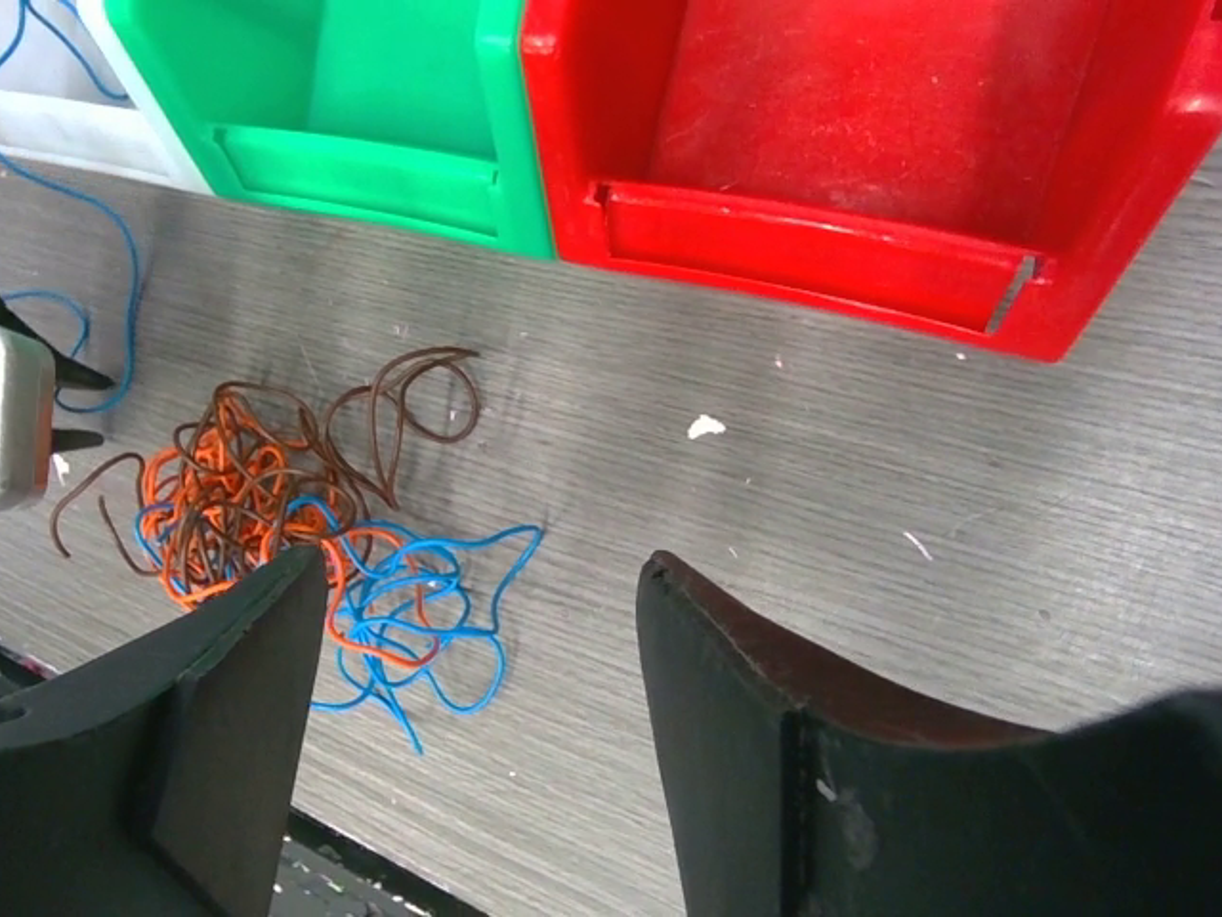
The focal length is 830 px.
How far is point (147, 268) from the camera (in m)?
0.325
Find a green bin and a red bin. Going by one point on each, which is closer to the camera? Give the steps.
Green bin: pixel (342, 104), depth ≈ 27.3 cm
Red bin: pixel (909, 163), depth ≈ 20.7 cm
Comparison: 20.7 < 27.3
Closer to the camera: red bin
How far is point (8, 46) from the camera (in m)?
0.297
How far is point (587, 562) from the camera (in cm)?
26.2
